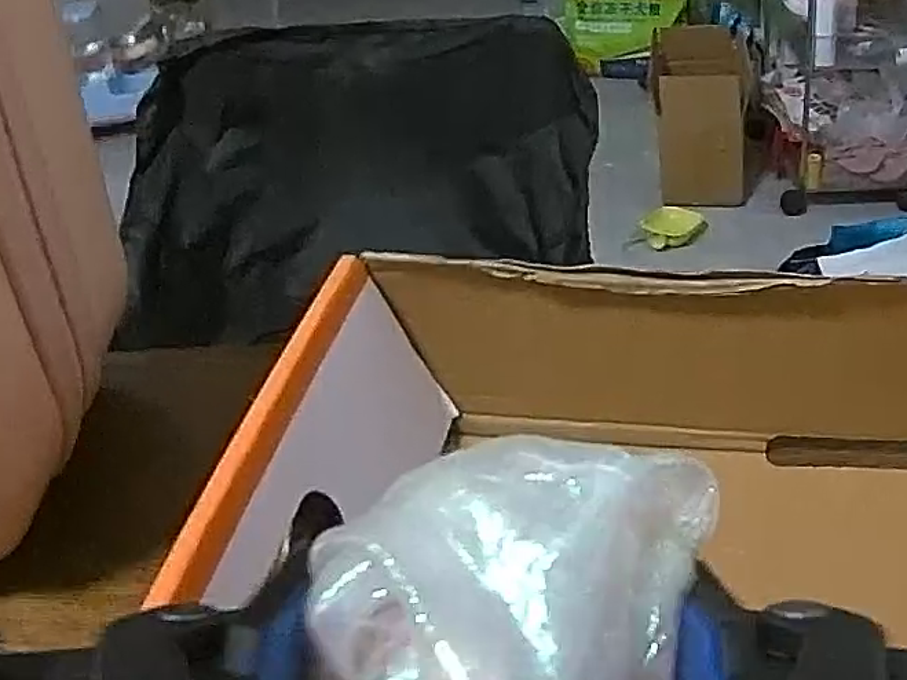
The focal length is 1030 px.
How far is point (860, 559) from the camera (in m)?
0.290
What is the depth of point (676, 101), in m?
1.887
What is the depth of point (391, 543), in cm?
11.9
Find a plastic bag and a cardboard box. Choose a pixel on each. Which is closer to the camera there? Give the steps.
Plastic bag: pixel (490, 628), depth: about 11.2 cm
Cardboard box: pixel (697, 68), depth: about 189.8 cm
Compare the depths: 11.2 < 189.8
Answer: plastic bag
